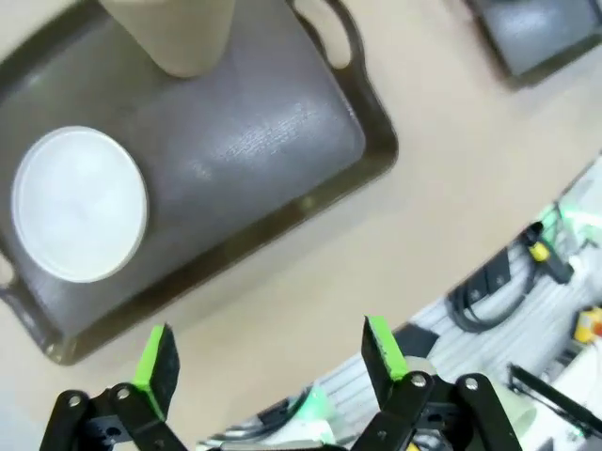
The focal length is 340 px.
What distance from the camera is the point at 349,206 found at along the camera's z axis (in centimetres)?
31.4

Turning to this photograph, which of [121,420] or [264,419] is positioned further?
[264,419]

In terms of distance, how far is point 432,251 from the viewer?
0.340 m

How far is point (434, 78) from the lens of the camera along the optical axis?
30.9 cm

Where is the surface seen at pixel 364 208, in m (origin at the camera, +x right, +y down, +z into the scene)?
(0.067, -0.023, 0.317)

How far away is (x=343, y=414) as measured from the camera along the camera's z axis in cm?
52.2

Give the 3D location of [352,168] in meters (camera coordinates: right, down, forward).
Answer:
(0.053, -0.058, 0.302)

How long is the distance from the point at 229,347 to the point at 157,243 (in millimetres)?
121

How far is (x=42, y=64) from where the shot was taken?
0.765 ft

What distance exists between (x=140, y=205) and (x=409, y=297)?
27.4cm

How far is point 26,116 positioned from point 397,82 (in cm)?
36.2

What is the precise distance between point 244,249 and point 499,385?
0.540 m

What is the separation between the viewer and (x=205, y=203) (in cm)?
28.6

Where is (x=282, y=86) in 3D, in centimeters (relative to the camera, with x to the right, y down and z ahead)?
(-1.0, -12.8, 28.1)

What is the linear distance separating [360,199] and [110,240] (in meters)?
0.219

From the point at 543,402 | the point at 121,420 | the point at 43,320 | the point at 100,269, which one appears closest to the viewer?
the point at 121,420

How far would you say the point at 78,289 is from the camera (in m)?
0.273

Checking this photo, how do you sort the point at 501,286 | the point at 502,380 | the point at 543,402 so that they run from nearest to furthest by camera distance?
the point at 543,402, the point at 501,286, the point at 502,380

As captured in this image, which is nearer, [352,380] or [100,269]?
[100,269]

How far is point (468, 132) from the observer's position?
1.071 feet

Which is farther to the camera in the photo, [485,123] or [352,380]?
[352,380]

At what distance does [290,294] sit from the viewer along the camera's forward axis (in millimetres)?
318

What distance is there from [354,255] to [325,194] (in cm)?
7.0
